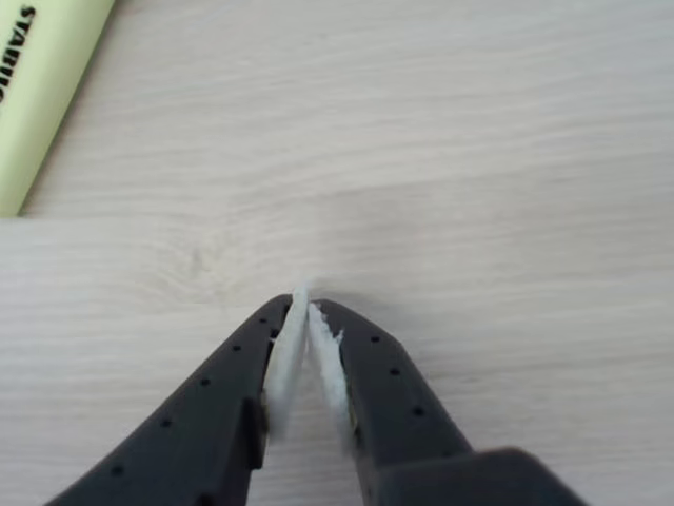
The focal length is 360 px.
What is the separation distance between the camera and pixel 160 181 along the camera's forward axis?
5.31 inches

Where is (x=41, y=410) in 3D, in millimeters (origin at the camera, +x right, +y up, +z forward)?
(-101, -51, 139)

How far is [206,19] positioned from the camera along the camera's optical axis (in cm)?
13.4

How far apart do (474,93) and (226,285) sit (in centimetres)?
10.4

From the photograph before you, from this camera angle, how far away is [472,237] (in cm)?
11.8

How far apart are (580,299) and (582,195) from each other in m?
0.032

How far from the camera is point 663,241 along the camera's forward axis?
109 millimetres

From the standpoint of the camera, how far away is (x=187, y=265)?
0.132 metres

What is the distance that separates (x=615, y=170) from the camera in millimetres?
112

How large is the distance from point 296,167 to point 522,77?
78mm

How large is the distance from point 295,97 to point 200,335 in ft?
0.296

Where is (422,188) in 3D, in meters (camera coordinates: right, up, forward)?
(0.038, 0.029, 0.121)

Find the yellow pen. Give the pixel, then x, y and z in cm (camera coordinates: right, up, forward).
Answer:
[42,95], at (-9.4, 6.4, 12.9)

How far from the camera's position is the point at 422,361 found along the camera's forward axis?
0.389ft

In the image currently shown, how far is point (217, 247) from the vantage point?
0.131 metres
